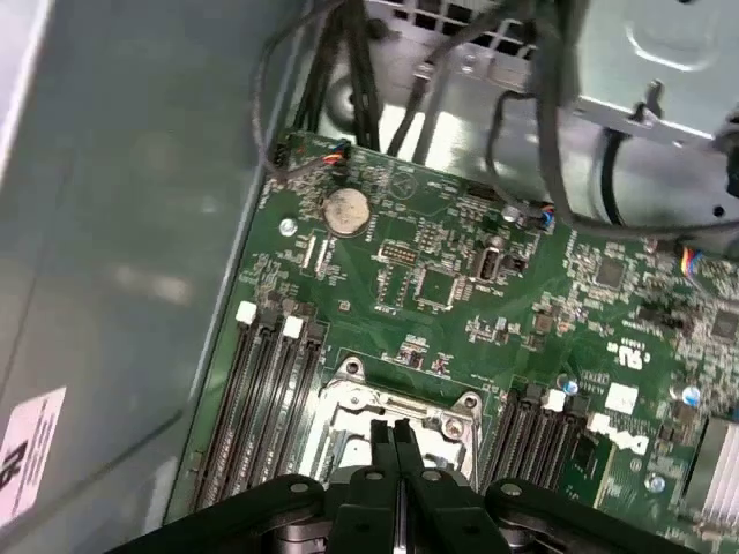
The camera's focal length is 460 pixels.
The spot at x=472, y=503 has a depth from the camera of 10.1 cm.
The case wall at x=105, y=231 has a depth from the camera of 10.6 cm.
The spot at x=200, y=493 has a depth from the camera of 21.2 cm.
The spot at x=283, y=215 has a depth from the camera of 21.0 cm.
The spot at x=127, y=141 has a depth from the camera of 10.4 cm.
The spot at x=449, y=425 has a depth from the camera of 20.5 cm.
